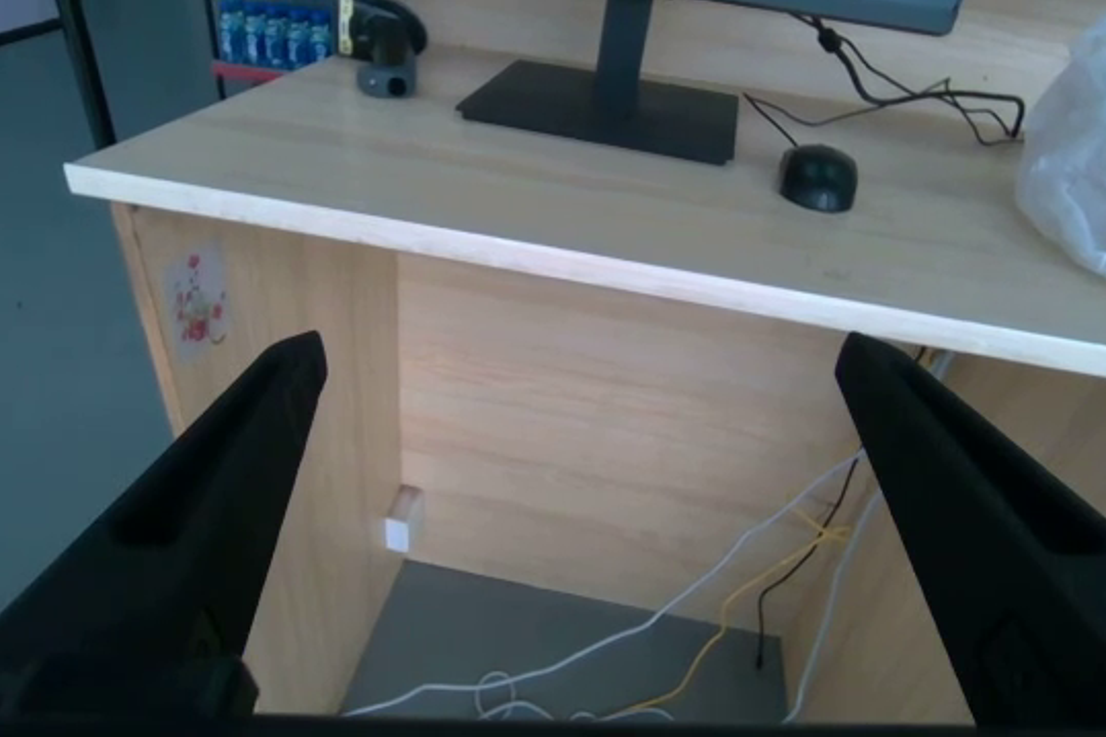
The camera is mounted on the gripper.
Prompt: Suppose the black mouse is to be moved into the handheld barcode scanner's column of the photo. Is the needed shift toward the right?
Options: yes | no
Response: no

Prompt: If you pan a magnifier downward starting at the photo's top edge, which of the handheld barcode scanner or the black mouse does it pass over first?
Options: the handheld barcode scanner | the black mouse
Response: the handheld barcode scanner

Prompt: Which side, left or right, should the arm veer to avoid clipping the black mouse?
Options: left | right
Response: left

